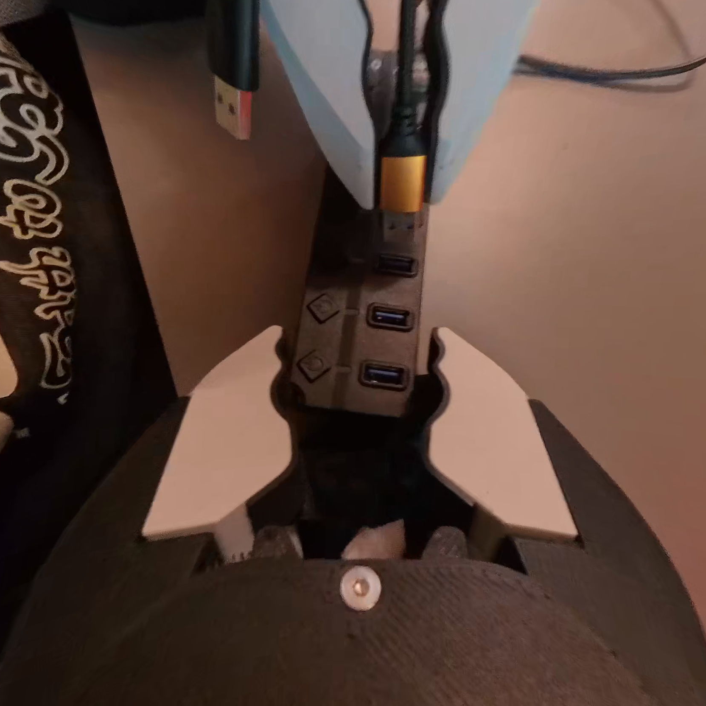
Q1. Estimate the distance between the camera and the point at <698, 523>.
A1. 15.5 cm

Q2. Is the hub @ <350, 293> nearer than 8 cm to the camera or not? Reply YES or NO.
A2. NO

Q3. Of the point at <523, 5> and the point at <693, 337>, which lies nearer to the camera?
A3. the point at <523, 5>

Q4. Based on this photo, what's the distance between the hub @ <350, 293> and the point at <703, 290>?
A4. 18.7 cm

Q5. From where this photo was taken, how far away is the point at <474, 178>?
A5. 17.8 cm

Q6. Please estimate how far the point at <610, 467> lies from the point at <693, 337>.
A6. 8.1 cm

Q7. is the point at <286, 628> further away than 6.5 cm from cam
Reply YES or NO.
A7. NO

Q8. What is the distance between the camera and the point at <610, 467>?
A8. 15.8 cm

